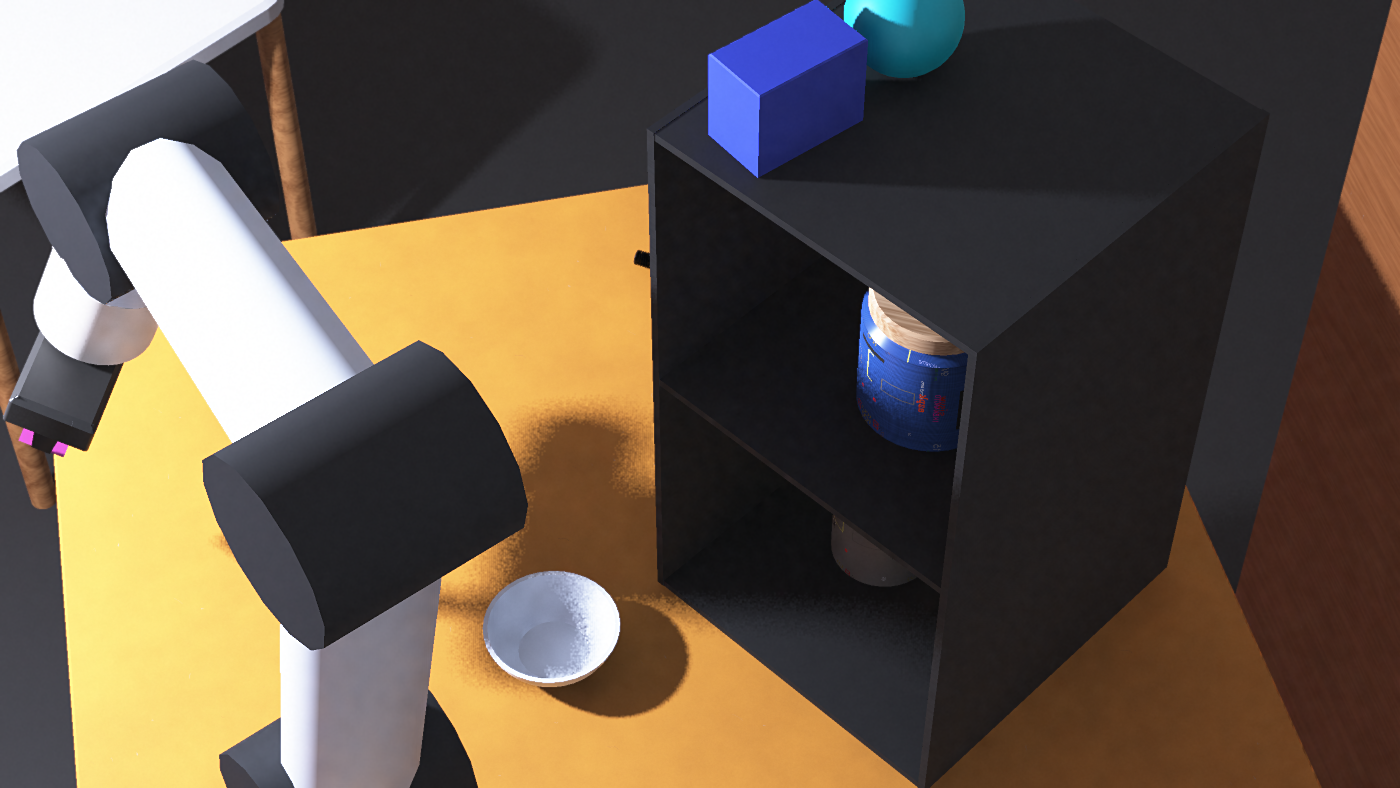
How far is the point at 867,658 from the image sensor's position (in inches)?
64.73

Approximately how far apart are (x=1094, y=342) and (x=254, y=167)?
0.481 metres

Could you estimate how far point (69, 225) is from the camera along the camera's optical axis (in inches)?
55.86

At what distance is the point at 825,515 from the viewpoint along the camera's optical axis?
5.650 ft

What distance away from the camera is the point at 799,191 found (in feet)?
4.429

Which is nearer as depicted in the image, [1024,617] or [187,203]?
[187,203]

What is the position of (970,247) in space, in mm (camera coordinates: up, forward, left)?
(77, 1322, -142)

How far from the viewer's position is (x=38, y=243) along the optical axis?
9.573 ft

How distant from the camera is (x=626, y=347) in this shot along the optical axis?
183.1cm

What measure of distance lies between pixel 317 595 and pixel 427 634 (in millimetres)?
157

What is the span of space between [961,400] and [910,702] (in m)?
0.256

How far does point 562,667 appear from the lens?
1642 millimetres

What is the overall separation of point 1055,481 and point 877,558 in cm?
22.5

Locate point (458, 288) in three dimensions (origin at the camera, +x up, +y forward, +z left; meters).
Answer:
(0.078, 1.870, 0.179)

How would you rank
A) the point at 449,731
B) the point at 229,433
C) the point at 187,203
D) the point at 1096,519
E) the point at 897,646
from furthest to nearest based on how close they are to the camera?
1. the point at 897,646
2. the point at 1096,519
3. the point at 449,731
4. the point at 187,203
5. the point at 229,433

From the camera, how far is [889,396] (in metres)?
1.465

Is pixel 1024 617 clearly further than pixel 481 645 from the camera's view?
No
